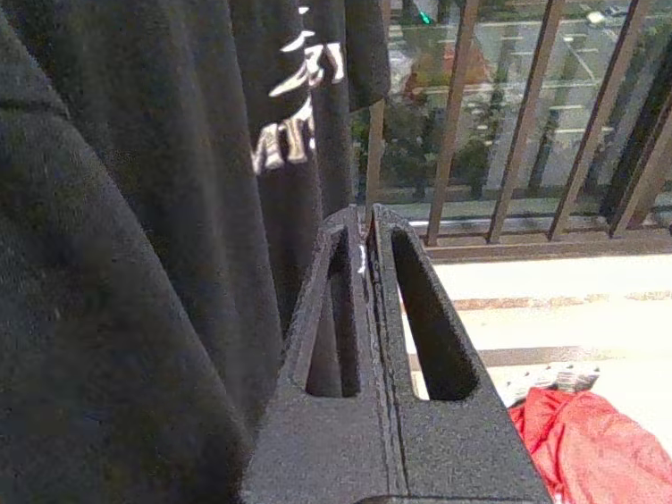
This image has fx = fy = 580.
(1) depth from camera for the spot at [614, 24]
Options: 135.8 centimeters | 95.3 centimeters
Solution: 95.3 centimeters
(2) Does the gap between the lens and the spot at [649, 221] exceed 300 centimeters?
Options: Yes | No
Solution: No
(3) Under 200 centimeters from the camera, the spot at [636, 88]?
Options: No | Yes
Solution: Yes
(4) what depth is the spot at [368, 122] at
Options: 106.1 centimeters | 63.1 centimeters
Solution: 106.1 centimeters
(5) Identify the one closer to the camera: the spot at [580, 217] or the spot at [595, 124].
Options: the spot at [580, 217] | the spot at [595, 124]
Solution: the spot at [595, 124]
(6) What's the camera depth reading for the spot at [382, 192]?
Options: 57.1 centimeters | 119.3 centimeters | 27.3 centimeters
Solution: 119.3 centimeters
(7) How far do you reckon the spot at [636, 88] is from the spot at [580, 217]?
Options: 31.2 centimeters | 4.0 centimeters | 15.7 centimeters | 7.9 centimeters
Solution: 31.2 centimeters
(8) I want to know how far the spot at [368, 122] is from the spot at [382, 192].
Options: 26.5 centimeters | 17.8 centimeters | 11.9 centimeters
Solution: 17.8 centimeters
